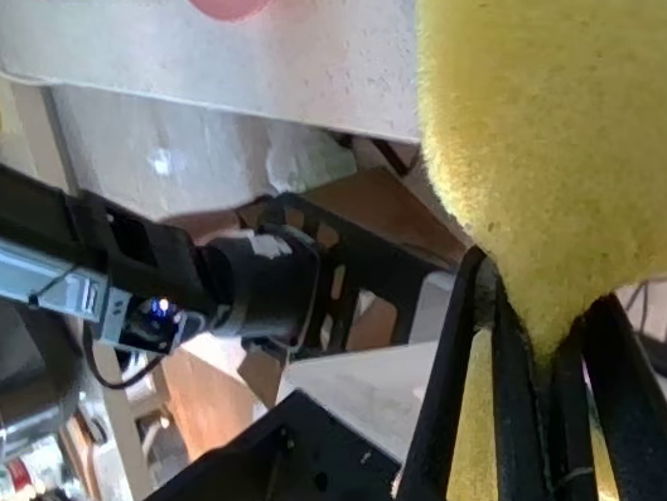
Prompt: Determine whether the surface at (80, 457) is located at a distance greater than 3 m from the camera.
Response: No

Prompt: What depth would a depth sensor at the camera report for the surface at (391, 273)?
Response: 0.646 m

Prompt: Quick one: depth of the surface at (102, 470)?
Response: 1.539 m

Prompt: Which of the surface at (324, 499) or the surface at (296, 346) is the shorter distance from the camera?
Response: The surface at (324, 499)

Prompt: Please determine how far apart the surface at (80, 457) and the surface at (296, 346) are.
Response: 1.043 m

